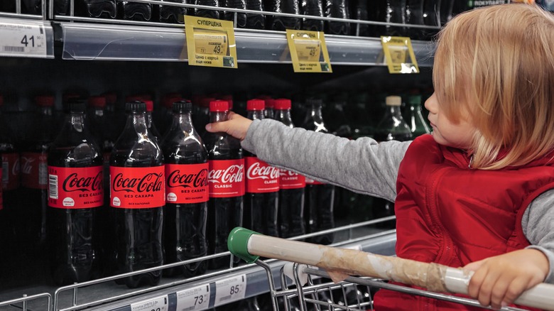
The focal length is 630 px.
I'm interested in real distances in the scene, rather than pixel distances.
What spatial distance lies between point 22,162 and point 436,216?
102 centimetres

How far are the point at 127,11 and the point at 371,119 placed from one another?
1344 mm

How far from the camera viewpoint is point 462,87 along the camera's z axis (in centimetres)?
110

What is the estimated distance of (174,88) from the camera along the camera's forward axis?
2047 mm

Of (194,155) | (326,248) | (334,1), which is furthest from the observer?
(334,1)

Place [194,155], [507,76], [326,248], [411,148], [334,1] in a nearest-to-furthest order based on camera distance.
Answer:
[326,248]
[507,76]
[411,148]
[194,155]
[334,1]

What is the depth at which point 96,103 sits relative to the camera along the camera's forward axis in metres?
1.64

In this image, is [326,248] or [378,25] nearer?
[326,248]

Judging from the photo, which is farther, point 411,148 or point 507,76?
point 411,148

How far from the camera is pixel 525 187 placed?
1.05 metres

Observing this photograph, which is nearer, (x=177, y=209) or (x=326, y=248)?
(x=326, y=248)

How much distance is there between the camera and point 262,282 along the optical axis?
1615 mm

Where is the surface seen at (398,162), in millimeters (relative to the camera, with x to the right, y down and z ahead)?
(264, 15, 1383)

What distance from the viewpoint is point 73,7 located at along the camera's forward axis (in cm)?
127

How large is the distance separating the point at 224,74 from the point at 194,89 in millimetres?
139

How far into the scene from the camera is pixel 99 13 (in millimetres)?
1344

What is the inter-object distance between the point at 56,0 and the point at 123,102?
0.68 meters

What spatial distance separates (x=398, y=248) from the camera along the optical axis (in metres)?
1.21

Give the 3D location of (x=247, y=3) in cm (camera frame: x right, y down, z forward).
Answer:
(-8, -40, 166)

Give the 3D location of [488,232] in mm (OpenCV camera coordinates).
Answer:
(362, 132, 1086)

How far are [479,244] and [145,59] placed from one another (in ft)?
2.42

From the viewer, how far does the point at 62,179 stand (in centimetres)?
138

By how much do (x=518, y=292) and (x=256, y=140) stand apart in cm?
85
